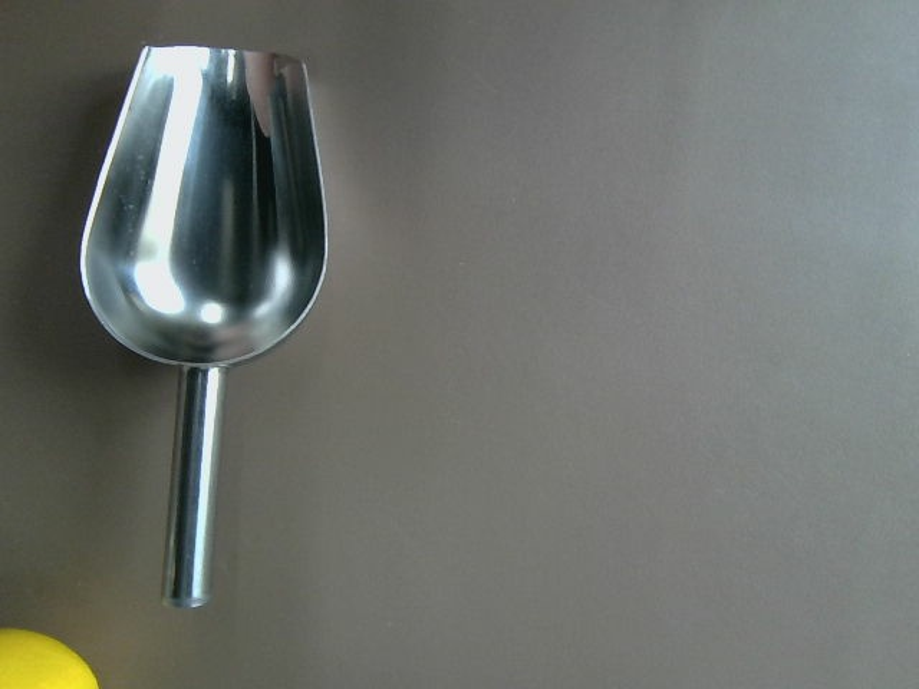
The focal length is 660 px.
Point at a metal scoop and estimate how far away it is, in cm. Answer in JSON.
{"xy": [203, 257], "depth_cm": 29.1}
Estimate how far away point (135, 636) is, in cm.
31.6
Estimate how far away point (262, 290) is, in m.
0.29
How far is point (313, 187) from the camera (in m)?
0.28
